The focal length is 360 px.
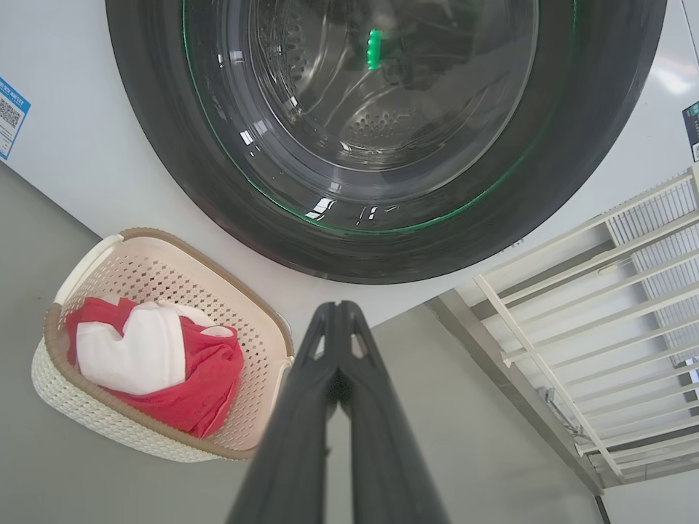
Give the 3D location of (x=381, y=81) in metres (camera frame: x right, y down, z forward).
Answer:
(0.035, -0.195, 0.375)

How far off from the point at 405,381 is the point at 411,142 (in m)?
0.804

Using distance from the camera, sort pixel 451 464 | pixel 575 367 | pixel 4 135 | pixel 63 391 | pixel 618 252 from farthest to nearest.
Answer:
pixel 575 367, pixel 618 252, pixel 451 464, pixel 4 135, pixel 63 391

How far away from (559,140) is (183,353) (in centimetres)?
43.9

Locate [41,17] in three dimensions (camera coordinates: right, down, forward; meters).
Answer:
(-0.304, -0.242, 0.315)

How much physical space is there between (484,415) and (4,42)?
1580mm

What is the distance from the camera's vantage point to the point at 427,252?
1.324ft

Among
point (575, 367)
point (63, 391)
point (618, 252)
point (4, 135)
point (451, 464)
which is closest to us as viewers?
point (63, 391)

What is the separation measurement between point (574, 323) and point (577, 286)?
195 mm

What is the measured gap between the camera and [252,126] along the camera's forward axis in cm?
38.3

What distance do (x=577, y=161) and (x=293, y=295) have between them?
37.2cm

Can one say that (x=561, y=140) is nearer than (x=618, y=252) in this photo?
Yes

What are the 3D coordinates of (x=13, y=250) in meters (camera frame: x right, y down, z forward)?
(-0.409, -0.013, 0.402)

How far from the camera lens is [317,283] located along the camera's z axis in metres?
0.494

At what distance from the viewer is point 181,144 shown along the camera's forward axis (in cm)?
35.2

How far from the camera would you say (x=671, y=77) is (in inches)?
12.45

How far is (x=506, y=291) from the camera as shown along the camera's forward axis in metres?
1.571

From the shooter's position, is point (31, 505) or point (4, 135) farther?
point (4, 135)

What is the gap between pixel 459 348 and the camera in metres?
1.520

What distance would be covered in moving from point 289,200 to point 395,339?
31.66 inches

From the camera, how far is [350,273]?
16.86 inches

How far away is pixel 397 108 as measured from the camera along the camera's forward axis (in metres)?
0.384
